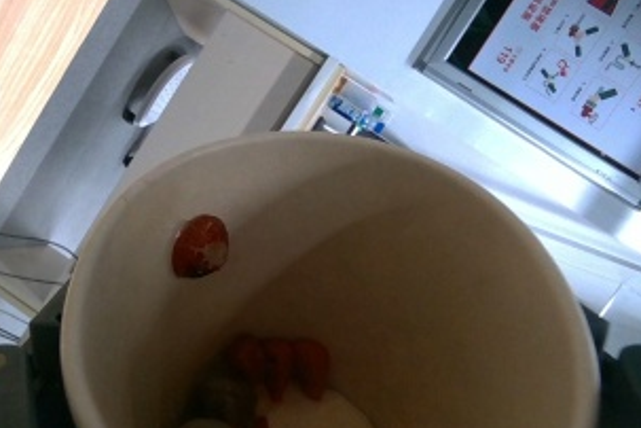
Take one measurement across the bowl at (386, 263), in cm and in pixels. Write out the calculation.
Actual span ≈ 7.7 cm
Edge pixels: (64, 310), (580, 313)
Span in pixels = √((580 - 64)² + (313 - 310)²) = 516 px
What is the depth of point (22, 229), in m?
1.704
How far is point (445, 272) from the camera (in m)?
0.093
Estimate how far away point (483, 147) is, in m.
1.360
